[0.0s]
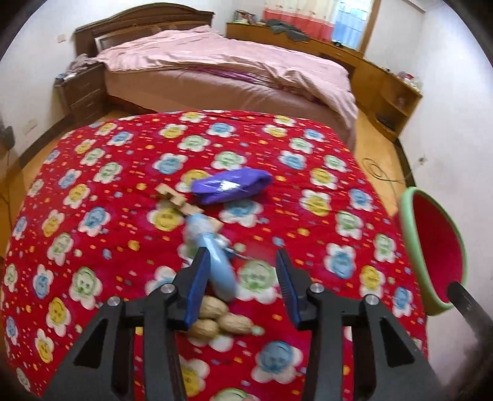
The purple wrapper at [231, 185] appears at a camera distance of 18.1 centimeters.
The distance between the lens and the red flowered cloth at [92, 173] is 19.0 centimeters.
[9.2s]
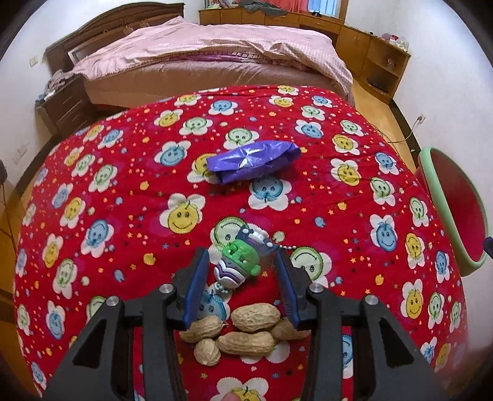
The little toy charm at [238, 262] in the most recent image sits 10.9 centimeters from the camera.
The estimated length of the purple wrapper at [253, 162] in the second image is 7.7 centimeters.
